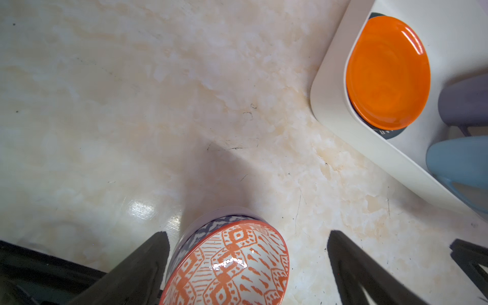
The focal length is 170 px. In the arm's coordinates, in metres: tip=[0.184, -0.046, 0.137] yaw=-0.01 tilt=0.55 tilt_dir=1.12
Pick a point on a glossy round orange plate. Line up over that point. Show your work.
Glossy round orange plate: at (389, 69)
Going straight down, the gripper lands at: (217, 191)
Gap right in the picture ≈ 0.254 m
Gap up in the picture ≈ 0.166 m
Picture right, in the arm's axes = (cos(yaw), sin(yaw)) = (cos(-0.01), sin(-0.01)) = (1.000, -0.010)
Picture up, in the arm's axes = (-sin(yaw), cos(yaw)) = (0.010, 1.000)
Move = gap right * picture right + gap up * picture up = 0.254 * (1.000, -0.010) + 0.166 * (0.010, 1.000) = (0.256, 0.163) m
Target = tip + move = (0.184, -0.046) + (0.256, 0.163) = (0.440, 0.117) m
Length of the move = sqrt(0.256^2 + 0.163^2) = 0.303 m
Already lined up (within 0.02 m)? 0.303 >= 0.02, so no
